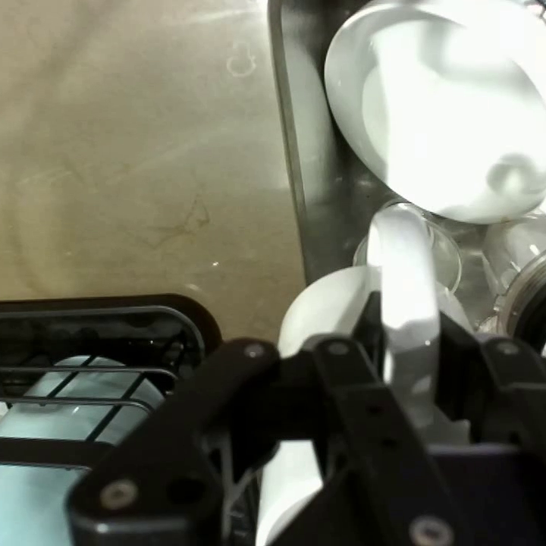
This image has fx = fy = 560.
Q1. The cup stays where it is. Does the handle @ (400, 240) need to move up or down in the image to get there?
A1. Up.

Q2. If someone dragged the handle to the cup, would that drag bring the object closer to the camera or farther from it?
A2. Farther.

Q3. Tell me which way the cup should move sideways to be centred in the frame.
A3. Left.

